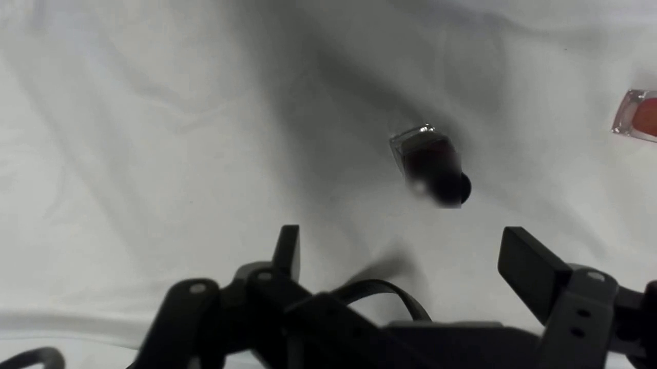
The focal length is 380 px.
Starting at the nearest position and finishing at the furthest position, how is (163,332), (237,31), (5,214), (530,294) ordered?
(163,332) < (530,294) < (237,31) < (5,214)

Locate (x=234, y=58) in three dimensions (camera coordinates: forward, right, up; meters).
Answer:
(0.222, -0.056, 0.076)

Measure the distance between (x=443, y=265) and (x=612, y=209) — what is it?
11.4 centimetres

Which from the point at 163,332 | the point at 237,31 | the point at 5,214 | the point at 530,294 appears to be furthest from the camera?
the point at 5,214

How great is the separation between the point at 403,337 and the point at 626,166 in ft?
0.753

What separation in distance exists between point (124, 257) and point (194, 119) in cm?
11.6

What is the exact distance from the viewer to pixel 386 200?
25.0 centimetres

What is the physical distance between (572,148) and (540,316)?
14.6 cm

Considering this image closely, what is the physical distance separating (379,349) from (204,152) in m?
0.196

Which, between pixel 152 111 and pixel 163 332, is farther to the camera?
pixel 152 111

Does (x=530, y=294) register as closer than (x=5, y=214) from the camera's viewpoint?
Yes

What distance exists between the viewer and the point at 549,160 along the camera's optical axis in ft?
0.781

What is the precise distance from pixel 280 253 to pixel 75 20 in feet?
0.639

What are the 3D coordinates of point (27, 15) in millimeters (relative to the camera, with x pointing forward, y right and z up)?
(216, -173, 99)

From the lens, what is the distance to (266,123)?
9.25 inches

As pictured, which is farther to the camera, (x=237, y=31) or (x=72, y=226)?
(x=72, y=226)

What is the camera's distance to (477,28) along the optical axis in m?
0.214

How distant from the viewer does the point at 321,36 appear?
0.712ft

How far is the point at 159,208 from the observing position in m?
0.256

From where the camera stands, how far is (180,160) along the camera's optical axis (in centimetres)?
24.4

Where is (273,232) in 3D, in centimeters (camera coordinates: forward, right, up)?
(25.9, -3.9, -3.2)

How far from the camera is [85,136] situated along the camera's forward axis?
0.787 ft

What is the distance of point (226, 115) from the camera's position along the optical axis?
0.766 ft
